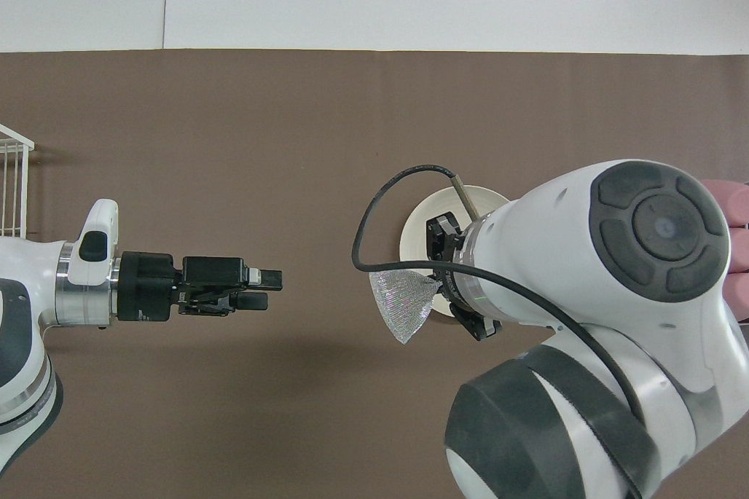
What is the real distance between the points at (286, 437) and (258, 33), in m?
0.71
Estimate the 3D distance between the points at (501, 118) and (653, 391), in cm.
71.5
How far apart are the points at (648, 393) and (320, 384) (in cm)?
64.2
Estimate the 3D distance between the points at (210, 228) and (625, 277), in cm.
75.8
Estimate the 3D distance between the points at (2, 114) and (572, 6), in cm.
104.3
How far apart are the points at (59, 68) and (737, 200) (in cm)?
113.1
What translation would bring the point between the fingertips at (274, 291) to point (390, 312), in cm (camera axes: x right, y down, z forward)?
13.5, 2.1, -4.1
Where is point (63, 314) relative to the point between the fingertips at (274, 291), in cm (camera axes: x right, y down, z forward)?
-18.4, 1.6, -10.2
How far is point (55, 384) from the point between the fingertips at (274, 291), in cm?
24.5
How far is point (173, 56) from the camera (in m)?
0.89
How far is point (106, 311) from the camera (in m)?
0.50
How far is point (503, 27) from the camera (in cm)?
91.1
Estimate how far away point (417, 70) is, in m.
0.89
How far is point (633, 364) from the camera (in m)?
0.26
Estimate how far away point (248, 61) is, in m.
0.89
